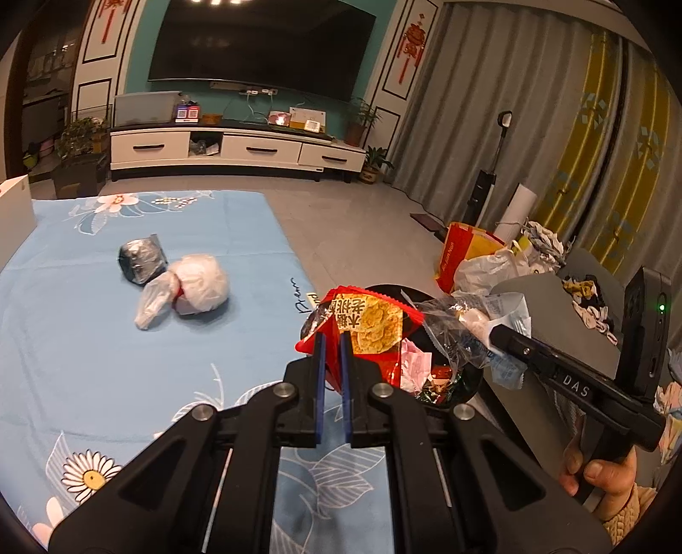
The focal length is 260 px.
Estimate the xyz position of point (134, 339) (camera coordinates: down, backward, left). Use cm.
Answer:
(7.1, -22.2, 21.4)

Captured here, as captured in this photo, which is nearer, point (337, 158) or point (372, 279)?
point (372, 279)

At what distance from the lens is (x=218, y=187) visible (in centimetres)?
153.7

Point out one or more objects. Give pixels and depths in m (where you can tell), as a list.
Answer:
- wrapper [469, 319]: 0.192 m
- knotted white plastic bag [191, 289]: 0.242 m
- blue flowered tablecloth [105, 341]
- red snack packet [366, 319]: 0.126 m

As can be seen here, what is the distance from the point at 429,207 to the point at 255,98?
180.5 cm

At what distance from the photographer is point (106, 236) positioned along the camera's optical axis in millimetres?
322

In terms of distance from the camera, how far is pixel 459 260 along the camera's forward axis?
3.897ft

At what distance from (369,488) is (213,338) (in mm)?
220

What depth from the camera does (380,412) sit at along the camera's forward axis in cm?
6.7

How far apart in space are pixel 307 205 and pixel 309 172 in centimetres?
54.4

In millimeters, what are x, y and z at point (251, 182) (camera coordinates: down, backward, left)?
(-657, -1733, 562)

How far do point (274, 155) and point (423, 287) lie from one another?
54.37 inches

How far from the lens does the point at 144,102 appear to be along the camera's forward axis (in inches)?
44.05

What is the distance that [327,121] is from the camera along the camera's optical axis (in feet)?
6.608

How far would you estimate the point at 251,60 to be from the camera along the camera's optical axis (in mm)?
1382

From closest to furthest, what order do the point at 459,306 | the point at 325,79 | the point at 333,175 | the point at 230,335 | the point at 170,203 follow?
the point at 459,306 < the point at 230,335 < the point at 170,203 < the point at 325,79 < the point at 333,175

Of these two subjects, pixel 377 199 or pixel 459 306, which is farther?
pixel 377 199

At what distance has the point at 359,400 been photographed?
7.0 cm
